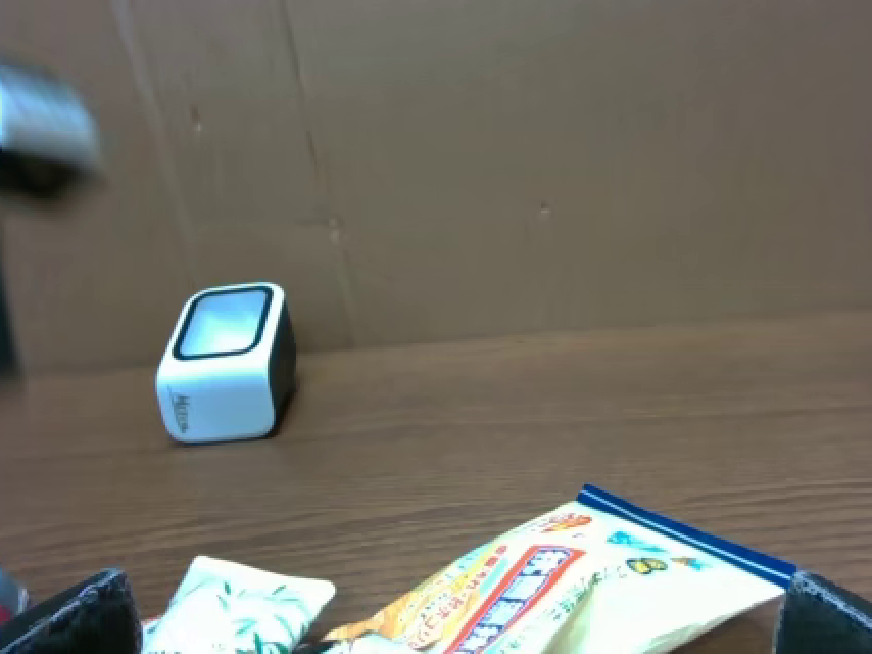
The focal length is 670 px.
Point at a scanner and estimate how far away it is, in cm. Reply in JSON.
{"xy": [227, 362], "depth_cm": 50.1}
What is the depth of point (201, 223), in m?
0.620
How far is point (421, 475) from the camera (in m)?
0.444
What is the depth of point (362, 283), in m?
0.631
